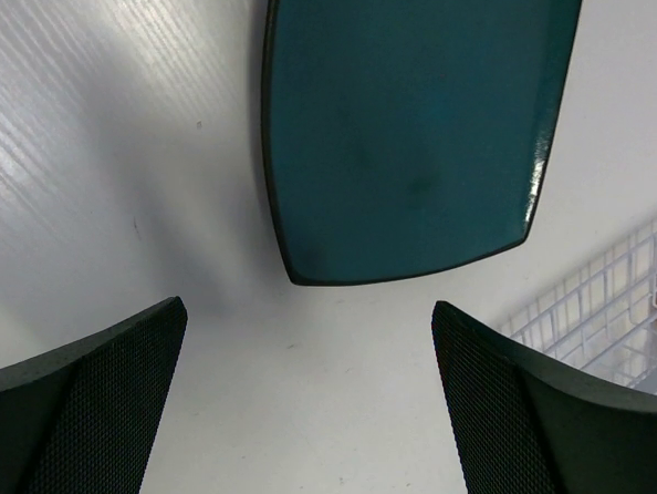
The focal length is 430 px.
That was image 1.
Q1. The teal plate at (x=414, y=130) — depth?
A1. 0.231 m.

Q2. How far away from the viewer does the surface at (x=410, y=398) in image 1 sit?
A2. 0.332 m.

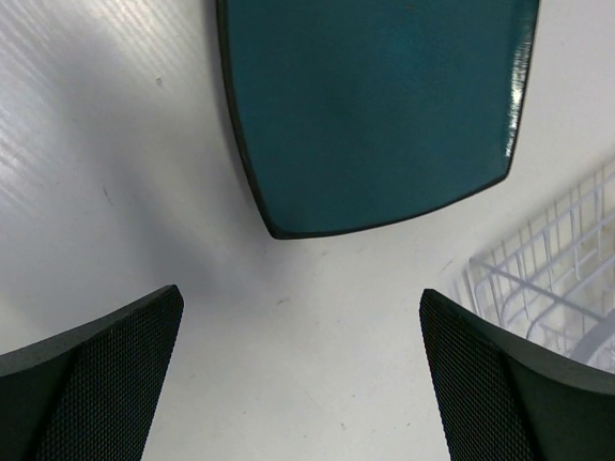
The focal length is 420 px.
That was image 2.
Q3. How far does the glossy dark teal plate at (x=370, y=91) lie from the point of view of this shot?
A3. 0.215 m.

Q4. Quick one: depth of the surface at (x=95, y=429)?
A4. 0.092 m.

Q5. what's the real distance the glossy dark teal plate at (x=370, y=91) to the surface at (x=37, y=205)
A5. 0.165 m.

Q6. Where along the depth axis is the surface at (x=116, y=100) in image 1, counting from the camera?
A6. 0.182 m.

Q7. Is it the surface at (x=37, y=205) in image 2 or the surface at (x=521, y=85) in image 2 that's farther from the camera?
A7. The surface at (x=521, y=85) in image 2.

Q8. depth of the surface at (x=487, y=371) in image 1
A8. 0.098 m.

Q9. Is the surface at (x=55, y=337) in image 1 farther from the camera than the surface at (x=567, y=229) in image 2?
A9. No.

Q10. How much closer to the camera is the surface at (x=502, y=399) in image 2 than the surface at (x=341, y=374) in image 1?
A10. 0.210 m.

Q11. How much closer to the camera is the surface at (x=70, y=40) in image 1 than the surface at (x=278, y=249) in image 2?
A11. 0.076 m.

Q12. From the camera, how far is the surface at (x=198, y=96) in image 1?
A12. 0.194 m.

